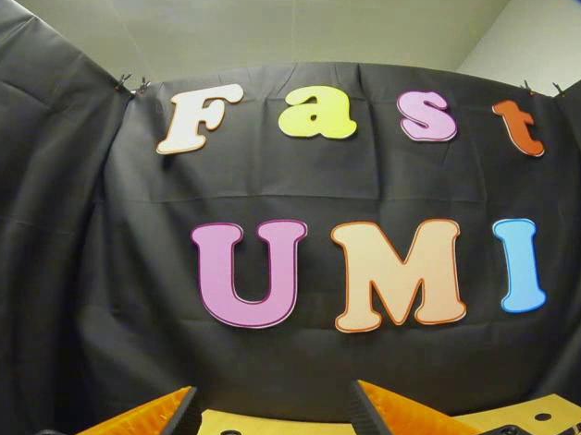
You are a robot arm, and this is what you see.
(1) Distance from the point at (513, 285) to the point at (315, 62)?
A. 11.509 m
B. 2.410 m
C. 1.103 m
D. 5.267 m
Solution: C.
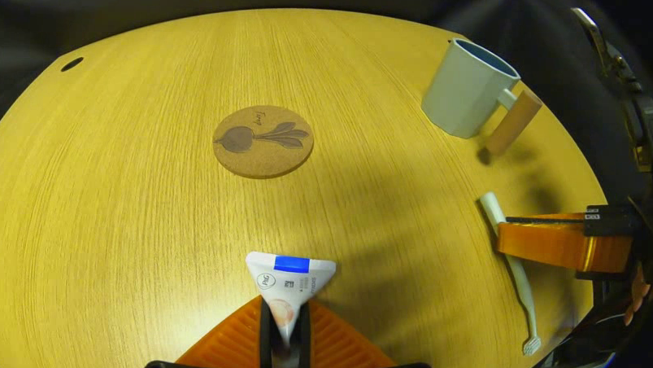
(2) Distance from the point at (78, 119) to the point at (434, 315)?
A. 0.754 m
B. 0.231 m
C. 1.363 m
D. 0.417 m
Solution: D.
